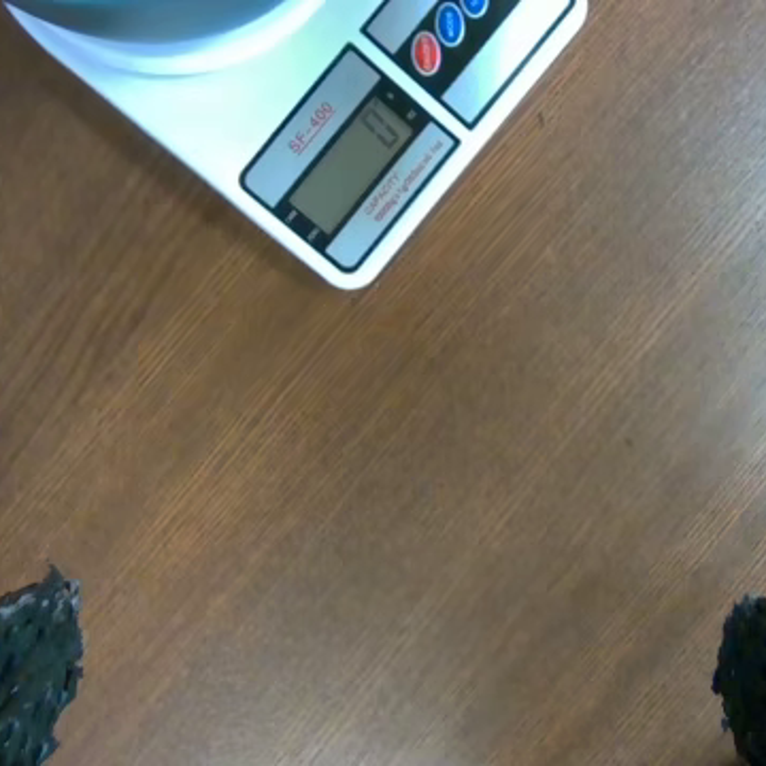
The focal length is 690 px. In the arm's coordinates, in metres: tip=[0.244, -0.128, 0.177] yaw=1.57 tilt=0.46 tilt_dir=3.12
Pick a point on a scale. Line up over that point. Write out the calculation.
Scale: pixel (332, 105)
Where the gripper would land: (403, 468)
Error right in the image ≈ -0.028 m
Error up in the image ≈ 0.139 m
Image right, in the arm's axes = (cos(yaw), sin(yaw)) = (cos(1.57), sin(1.57)) = (0.001, 1.000)
Image up, in the arm's axes = (-sin(yaw), cos(yaw)) = (-1.000, 0.001)
Move = error right × image right + error up × image up = -0.028 × (0.001, 1.000) + 0.139 × (-1.000, 0.001) = (-0.139, -0.028) m
Target = tip + move = (0.244, -0.128) + (-0.139, -0.028) = (0.105, -0.156) m
Distance to move = √((-0.139)² + (-0.028)²) = 0.142 m
Lined up before the move (within 0.02 m)? 0.142 ≥ 0.02, so no
